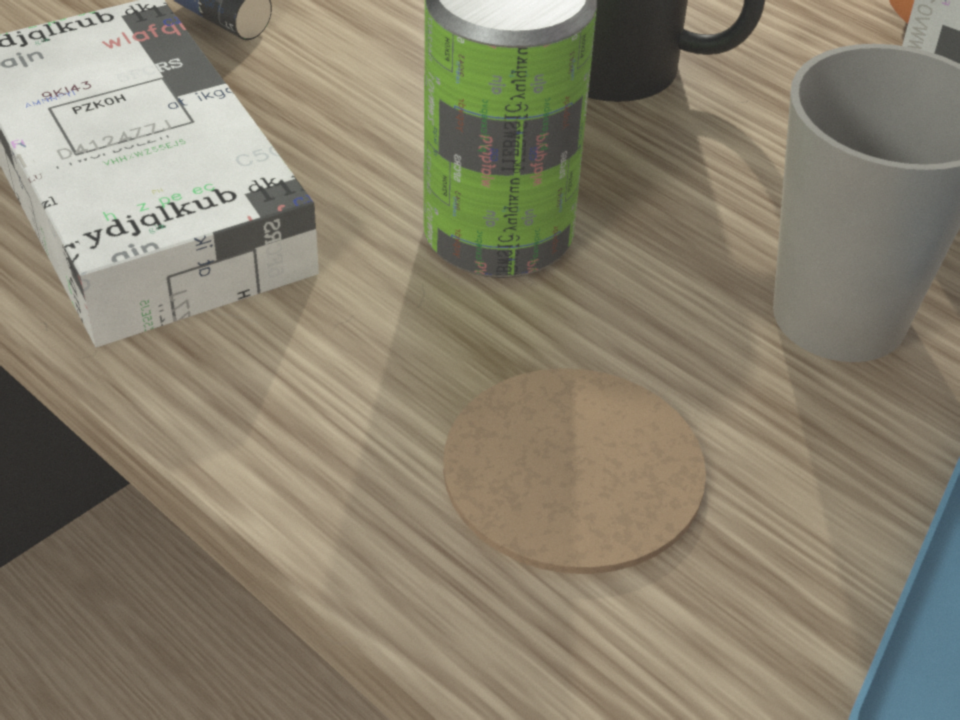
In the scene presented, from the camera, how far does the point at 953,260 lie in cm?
64.6

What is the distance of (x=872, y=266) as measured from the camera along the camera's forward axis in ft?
1.820

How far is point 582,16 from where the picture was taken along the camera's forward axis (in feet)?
1.818

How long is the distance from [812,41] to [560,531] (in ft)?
1.182

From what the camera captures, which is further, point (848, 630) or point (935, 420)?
point (935, 420)

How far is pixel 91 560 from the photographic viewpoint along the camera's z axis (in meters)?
1.350

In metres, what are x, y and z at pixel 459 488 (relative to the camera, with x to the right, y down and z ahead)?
(-0.008, 0.047, 0.540)

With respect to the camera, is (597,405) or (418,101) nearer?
(597,405)

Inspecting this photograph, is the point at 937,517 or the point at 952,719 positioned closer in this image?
the point at 952,719

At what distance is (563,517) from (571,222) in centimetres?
15.0

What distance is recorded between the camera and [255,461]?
1.810ft

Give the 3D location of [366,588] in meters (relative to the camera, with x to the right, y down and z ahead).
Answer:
(-0.039, 0.079, 0.512)

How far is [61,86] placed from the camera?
0.649m

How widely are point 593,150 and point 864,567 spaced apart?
0.256 m

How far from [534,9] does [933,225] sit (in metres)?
0.168

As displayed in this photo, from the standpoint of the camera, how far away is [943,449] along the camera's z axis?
1.860 feet

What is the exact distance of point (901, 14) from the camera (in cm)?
76.2
